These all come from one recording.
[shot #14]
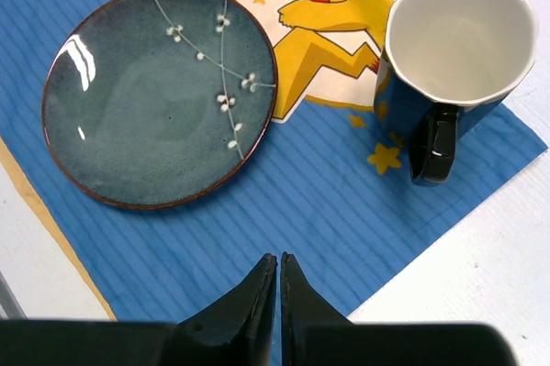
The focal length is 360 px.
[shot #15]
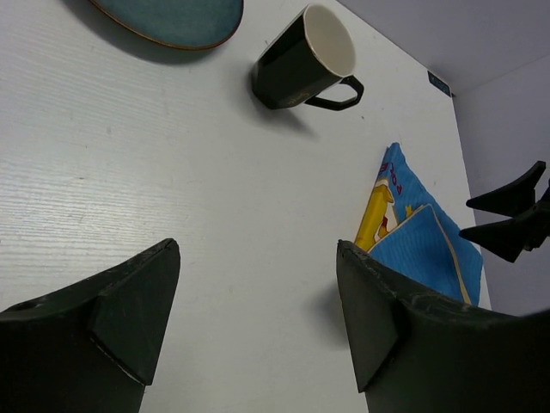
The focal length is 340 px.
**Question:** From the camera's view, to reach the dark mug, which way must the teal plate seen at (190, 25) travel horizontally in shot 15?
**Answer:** right

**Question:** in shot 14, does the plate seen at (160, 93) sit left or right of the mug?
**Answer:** left

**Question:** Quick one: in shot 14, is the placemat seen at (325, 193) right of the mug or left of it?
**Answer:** left

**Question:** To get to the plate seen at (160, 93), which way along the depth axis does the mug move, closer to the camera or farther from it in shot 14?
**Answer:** farther

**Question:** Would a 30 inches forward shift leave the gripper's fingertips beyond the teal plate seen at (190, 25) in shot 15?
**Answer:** yes

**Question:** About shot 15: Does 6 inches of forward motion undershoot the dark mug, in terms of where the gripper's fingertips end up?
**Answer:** yes

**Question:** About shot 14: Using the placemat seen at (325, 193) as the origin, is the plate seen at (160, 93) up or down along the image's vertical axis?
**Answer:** up

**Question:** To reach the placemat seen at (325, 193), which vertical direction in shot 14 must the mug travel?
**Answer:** down

